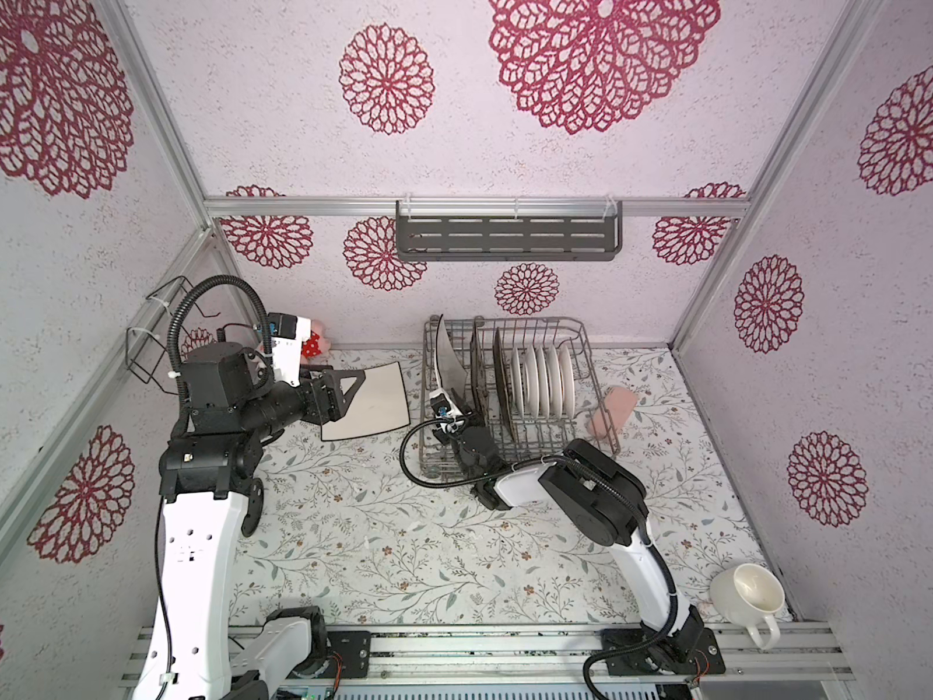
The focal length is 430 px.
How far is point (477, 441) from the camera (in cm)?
77.3
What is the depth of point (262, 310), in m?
0.514
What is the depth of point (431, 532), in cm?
89.6
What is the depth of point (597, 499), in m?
0.582
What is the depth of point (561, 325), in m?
1.200
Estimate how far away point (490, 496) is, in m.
0.793
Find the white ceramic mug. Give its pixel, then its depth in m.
(750, 594), 0.816 m
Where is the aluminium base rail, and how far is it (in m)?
(410, 654), 0.765 m
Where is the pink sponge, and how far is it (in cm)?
(619, 402), 109.6 cm
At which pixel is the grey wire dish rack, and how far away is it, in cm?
(527, 417), 107.7 cm
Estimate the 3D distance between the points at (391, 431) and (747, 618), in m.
0.789
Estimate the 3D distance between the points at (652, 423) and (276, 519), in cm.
90.1
